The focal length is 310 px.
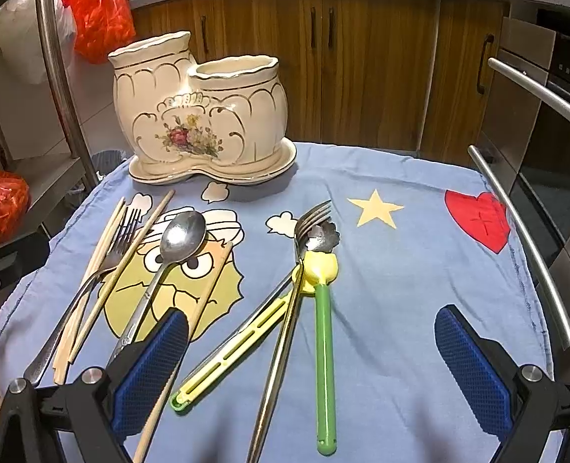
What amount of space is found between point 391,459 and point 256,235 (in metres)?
0.191

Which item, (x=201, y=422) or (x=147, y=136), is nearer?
(x=201, y=422)

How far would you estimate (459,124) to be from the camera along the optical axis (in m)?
0.718

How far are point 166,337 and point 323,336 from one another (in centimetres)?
10.5

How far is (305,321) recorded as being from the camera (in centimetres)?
19.1

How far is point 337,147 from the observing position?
348 mm

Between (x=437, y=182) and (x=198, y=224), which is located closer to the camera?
(x=198, y=224)

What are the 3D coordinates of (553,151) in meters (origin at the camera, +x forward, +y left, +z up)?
(0.332, -0.421, 0.126)

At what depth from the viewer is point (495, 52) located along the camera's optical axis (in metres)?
0.466

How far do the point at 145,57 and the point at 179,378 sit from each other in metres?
0.249

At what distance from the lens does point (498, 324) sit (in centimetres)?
16.7

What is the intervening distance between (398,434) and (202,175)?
0.290 m

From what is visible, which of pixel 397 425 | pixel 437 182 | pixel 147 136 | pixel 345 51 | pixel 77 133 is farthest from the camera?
pixel 345 51

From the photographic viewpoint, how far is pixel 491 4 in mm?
426

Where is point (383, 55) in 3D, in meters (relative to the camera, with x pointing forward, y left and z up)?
(0.923, -0.342, 0.631)

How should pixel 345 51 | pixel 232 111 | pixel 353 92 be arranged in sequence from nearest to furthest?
1. pixel 232 111
2. pixel 345 51
3. pixel 353 92

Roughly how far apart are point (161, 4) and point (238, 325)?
122.5cm

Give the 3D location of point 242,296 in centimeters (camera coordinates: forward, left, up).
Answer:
(20.9, 3.0, -4.5)

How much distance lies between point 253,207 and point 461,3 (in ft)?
2.808

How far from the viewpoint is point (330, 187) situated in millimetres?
288

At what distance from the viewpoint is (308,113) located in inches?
44.75

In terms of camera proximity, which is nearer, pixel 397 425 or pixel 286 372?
pixel 397 425

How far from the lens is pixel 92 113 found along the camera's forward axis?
0.898 meters
